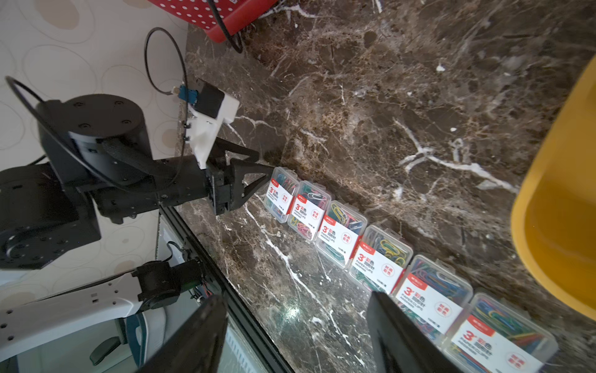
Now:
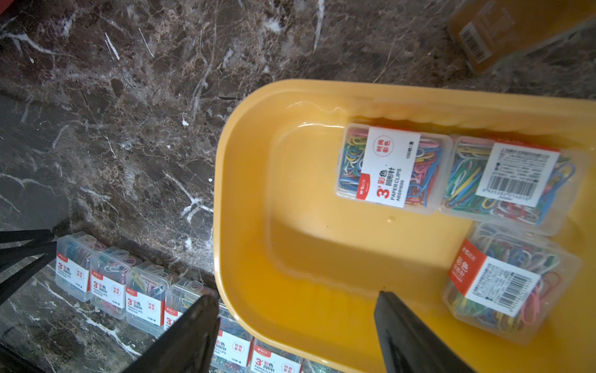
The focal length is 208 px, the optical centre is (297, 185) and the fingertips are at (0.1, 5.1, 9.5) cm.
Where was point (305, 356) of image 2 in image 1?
out of view
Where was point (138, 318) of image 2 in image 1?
[327, 246]
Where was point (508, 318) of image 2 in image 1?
out of view
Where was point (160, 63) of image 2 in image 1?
[429, 9]
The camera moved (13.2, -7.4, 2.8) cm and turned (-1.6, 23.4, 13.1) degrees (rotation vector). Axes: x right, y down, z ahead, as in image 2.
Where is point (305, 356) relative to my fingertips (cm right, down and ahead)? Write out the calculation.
In image 1: out of view, so can't triangulate
Estimated depth ≈ 14.2 cm
Right of the camera ≈ 0.6 cm
Down from the camera ≈ 10.9 cm
From the fingertips = (right, down, depth) − fingertips = (0.6, 10.9, 14.2) − (0.1, 5.1, 9.5) = (0.5, 5.8, 4.7) cm
Would closing now pinch that exact spot? no
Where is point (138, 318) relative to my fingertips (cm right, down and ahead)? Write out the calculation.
In image 1: (327, 246)
Lens distortion: small
With the camera's turn undone = (327, 246) rotated by (1.6, -23.4, -13.1) degrees = (254, 242)
Disparity in x = 254 − 138 = 116 px
Pixels from centre = 254 − 297 = -43 px
Depth = (focal length × move right − pixels from centre × move ahead) ÷ disparity = (208 × 13.2 − (-43) × 2.8) ÷ 116 = (2745.6 − (-120.4)) ÷ 116 = 2866 ÷ 116 = 24.7 cm
Right of the camera ≈ -18.9 cm
Down from the camera ≈ 14.8 cm
From the fingertips = (right, down, depth) − fingertips = (-18.9, 14.8, 24.7) − (0.1, 5.1, 9.5) = (-19.0, 9.7, 15.2) cm
Would closing now pinch that exact spot? no
